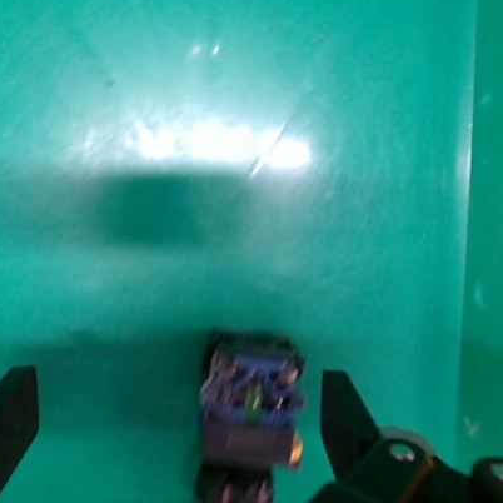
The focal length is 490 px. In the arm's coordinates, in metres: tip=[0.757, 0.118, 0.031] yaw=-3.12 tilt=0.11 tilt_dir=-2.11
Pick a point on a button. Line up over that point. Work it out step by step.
Button: at (250, 402)
Where the gripper would land: (183, 351)
Gap right in the image ≈ 0.023 m
Gap up in the image ≈ -0.009 m
Image right, in the arm's axes = (cos(yaw), sin(yaw)) = (cos(-3.12), sin(-3.12)) = (-1.000, -0.022)
Image up, in the arm's axes = (-sin(yaw), cos(yaw)) = (0.022, -1.000)
Move = gap right × image right + gap up × image up = 0.023 × (-1.000, -0.022) + (-0.009) × (0.022, -1.000) = (-0.023, 0.008) m
Target = tip + move = (0.757, 0.118) + (-0.023, 0.008) = (0.734, 0.126) m
Distance to move = √((-0.023)² + 0.008²) = 0.024 m
Lined up to begin with (within 0.02 m)? 0.024 ≥ 0.02, so no
